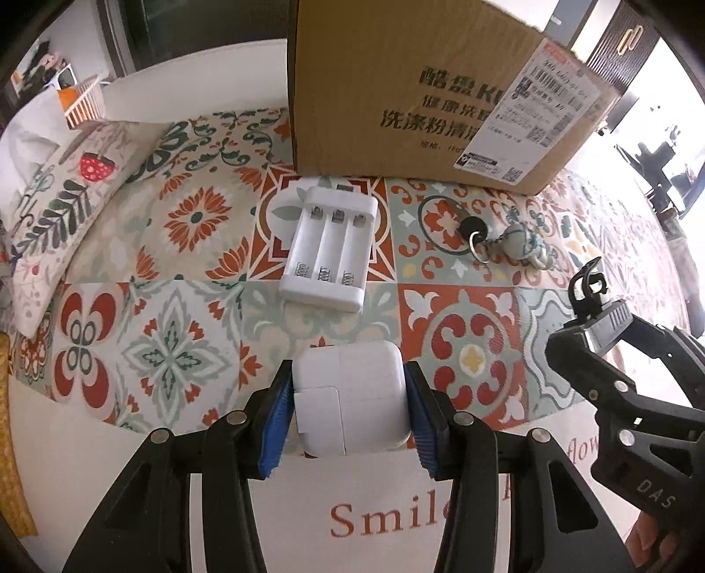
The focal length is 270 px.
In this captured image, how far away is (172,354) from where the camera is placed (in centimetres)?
13.6

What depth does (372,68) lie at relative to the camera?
10.2 centimetres

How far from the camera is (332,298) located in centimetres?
14.4

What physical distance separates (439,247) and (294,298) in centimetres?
10.5

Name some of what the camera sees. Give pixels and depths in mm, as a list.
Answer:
- white power adapter (350, 397): 97 mm

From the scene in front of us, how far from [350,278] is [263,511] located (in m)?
0.147

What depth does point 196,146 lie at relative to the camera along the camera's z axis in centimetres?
19.2

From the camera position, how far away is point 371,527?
0.117m

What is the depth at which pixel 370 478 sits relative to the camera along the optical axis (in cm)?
12.8

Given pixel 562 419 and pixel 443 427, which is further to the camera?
pixel 562 419

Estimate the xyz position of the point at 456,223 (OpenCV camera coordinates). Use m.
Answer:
(0.082, -0.058, 0.190)

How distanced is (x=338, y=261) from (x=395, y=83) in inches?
4.33

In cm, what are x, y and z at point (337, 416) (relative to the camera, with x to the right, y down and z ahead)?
(-0.5, 4.4, 9.5)

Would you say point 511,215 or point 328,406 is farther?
point 511,215

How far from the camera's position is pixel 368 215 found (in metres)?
0.162

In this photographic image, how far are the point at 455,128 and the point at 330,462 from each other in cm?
21.6

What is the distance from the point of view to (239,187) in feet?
0.586

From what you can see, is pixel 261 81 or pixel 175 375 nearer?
pixel 175 375
